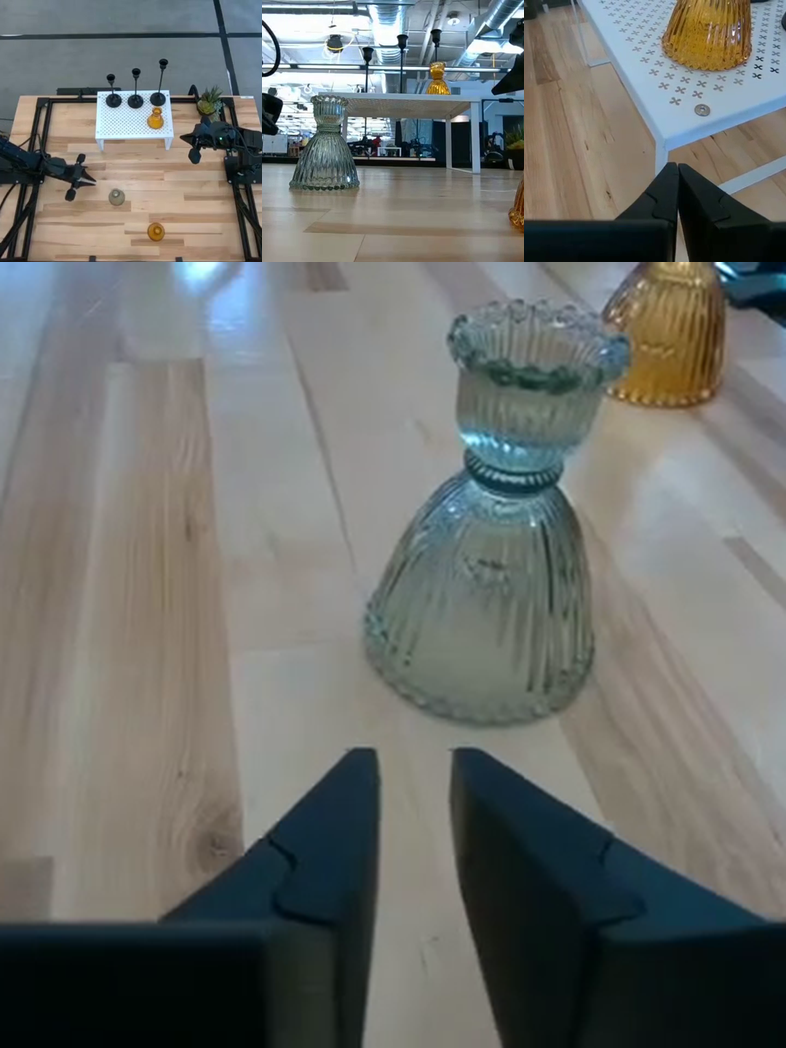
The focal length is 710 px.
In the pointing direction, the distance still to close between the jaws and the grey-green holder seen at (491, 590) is 8.5 cm.
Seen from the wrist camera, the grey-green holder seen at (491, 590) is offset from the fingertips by 2.6 cm to the right.
